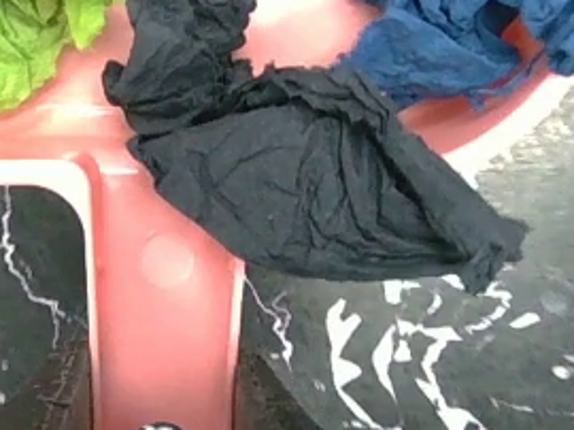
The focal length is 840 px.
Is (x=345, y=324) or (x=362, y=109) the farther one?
(x=345, y=324)

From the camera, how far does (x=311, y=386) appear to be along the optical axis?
0.700 ft

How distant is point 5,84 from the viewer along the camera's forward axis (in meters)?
0.15

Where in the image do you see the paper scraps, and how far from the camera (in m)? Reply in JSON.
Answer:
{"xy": [285, 147], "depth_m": 0.124}

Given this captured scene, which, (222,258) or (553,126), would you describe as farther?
(553,126)

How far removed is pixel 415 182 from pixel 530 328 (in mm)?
107

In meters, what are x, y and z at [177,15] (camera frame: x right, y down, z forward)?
(-0.018, -0.031, 0.133)

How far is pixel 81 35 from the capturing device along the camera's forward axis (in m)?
0.14

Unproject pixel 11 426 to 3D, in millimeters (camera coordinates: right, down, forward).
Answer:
(-34, 26, 99)

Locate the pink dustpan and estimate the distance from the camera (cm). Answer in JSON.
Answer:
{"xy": [160, 282], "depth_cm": 13.6}

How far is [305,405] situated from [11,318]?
0.258ft

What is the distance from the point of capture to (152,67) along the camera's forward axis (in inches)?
5.23

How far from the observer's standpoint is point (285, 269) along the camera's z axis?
127 millimetres

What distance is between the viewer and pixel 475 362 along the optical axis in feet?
0.70

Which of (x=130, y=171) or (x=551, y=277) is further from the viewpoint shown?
(x=551, y=277)

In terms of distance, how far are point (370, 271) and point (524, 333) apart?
10.0 cm

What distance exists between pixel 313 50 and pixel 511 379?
0.11 meters

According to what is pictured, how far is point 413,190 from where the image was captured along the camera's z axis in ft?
0.39

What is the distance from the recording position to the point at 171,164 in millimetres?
125
